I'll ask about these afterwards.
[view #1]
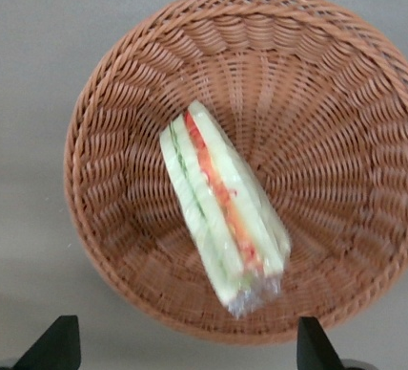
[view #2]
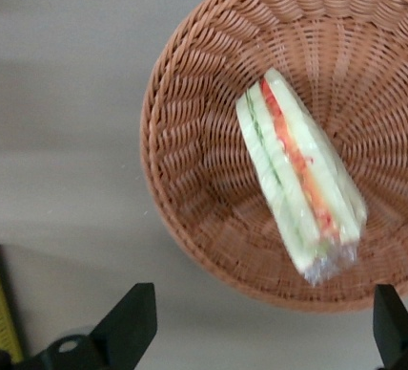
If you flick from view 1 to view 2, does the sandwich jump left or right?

right

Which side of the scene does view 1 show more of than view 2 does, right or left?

right

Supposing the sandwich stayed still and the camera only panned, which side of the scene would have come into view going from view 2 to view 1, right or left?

right

